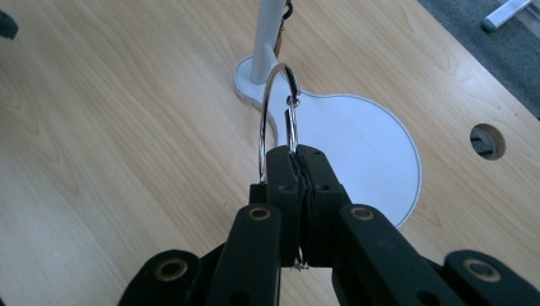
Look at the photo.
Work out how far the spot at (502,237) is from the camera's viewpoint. approx. 32.0 cm
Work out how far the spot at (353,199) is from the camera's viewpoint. approx. 29.6 cm
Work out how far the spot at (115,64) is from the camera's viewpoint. approx. 31.9 cm
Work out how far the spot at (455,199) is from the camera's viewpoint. approx. 32.6 cm
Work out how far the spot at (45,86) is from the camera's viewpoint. approx. 30.3 cm
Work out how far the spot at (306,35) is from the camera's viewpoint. approx. 35.9 cm
